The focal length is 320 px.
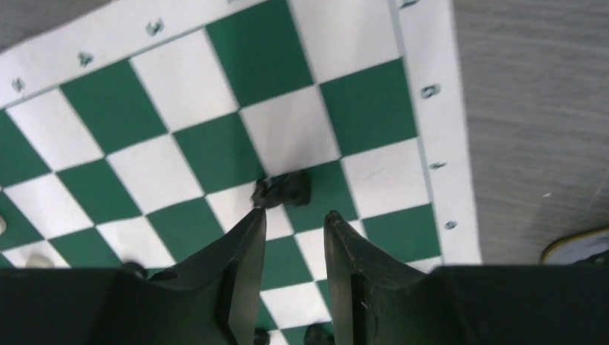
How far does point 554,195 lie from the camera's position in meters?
0.159

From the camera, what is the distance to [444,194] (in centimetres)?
16.2

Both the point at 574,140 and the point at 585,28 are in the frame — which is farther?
the point at 574,140

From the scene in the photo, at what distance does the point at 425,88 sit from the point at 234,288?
11.2cm

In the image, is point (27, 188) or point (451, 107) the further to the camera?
point (27, 188)

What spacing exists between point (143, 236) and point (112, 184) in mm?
35

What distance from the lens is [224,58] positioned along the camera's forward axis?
5.43 inches

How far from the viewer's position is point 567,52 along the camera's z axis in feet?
0.426

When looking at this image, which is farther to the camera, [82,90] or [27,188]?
[27,188]

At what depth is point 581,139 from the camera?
146 mm

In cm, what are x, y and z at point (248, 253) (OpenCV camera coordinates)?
(-1.7, 2.4, 9.5)

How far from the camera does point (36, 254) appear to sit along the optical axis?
19.8cm

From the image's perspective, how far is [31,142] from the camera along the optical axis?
0.162 meters

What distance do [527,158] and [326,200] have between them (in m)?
0.096

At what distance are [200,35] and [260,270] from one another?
9.9 cm

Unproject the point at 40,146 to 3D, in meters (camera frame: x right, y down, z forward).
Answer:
(-0.136, -0.013, 0.162)

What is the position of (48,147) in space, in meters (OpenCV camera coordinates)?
(-0.132, -0.013, 0.162)

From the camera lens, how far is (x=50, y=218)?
0.184m

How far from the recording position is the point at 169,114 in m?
0.151

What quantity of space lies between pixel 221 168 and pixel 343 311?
102 millimetres

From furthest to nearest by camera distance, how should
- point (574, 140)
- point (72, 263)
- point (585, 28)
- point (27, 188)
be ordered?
1. point (72, 263)
2. point (27, 188)
3. point (574, 140)
4. point (585, 28)

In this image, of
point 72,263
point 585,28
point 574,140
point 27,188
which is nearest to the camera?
point 585,28

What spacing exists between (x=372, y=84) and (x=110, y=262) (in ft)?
0.611
